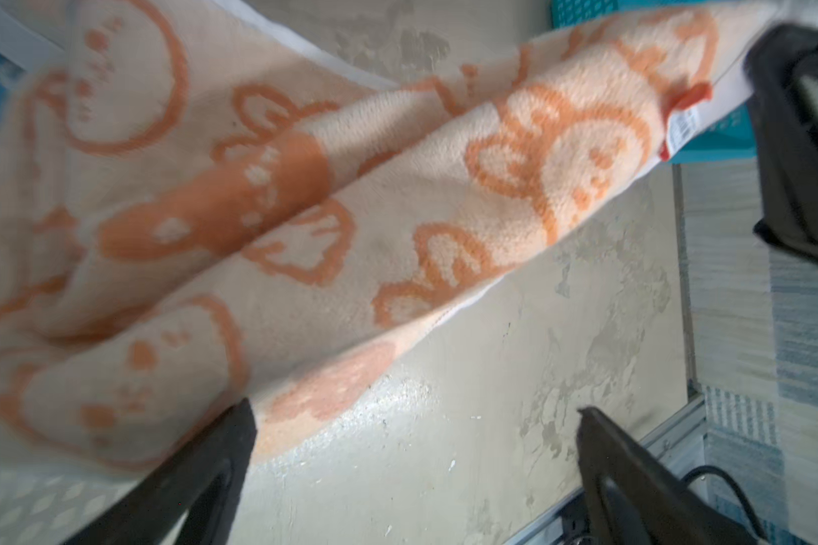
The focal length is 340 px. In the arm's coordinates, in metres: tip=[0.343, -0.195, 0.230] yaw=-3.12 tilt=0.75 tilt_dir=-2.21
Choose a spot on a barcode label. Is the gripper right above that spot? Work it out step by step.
Barcode label: pixel (683, 119)
Spot straight below the gripper: (282, 328)
Gap right in the picture ≈ 0.091 m
Gap up in the picture ≈ 0.092 m
Picture right, in the arm's axes = (cos(yaw), sin(yaw)) = (cos(-3.12), sin(-3.12)) = (-1.000, -0.022)
Picture up, in the arm's axes = (-sin(yaw), cos(yaw)) = (0.022, -1.000)
Move = gap right × picture right + gap up × picture up = 0.091 × (-1.000, -0.022) + 0.092 × (0.022, -1.000) = (-0.089, -0.094) m
Goal = tip + move = (0.343, -0.195) + (-0.089, -0.094) = (0.254, -0.289) m
Length of the move = √((-0.089)² + (-0.094)²) = 0.129 m
Lined up (within 0.02 m)? 0.129 ≥ 0.02, so no
